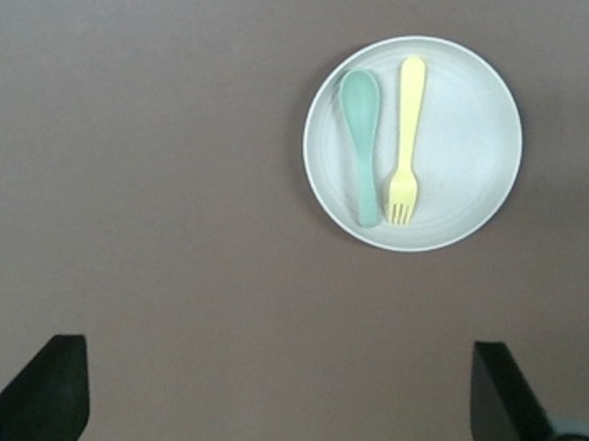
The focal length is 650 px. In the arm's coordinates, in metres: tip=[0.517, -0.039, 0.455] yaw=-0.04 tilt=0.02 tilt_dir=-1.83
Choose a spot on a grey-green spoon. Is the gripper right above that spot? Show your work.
Grey-green spoon: at (359, 91)
Spot straight below the gripper: (313, 148)
Offset right in the picture ~ 0.043 m
Offset up in the picture ~ 0.052 m
Picture right, in the arm's axes = (cos(yaw), sin(yaw)) = (cos(-0.04), sin(-0.04)) = (0.999, -0.040)
Picture up, in the arm's axes = (-sin(yaw), cos(yaw)) = (0.040, 0.999)
Move = offset right * picture right + offset up * picture up = 0.043 * (0.999, -0.040) + 0.052 * (0.040, 0.999) = (0.045, 0.050) m
Target = tip + move = (0.517, -0.039) + (0.045, 0.050) = (0.562, 0.011) m
Distance to move = sqrt(0.045**2 + 0.050**2) = 0.067 m
Lined up (within 0.02 m)? 0.067 >= 0.02, so no
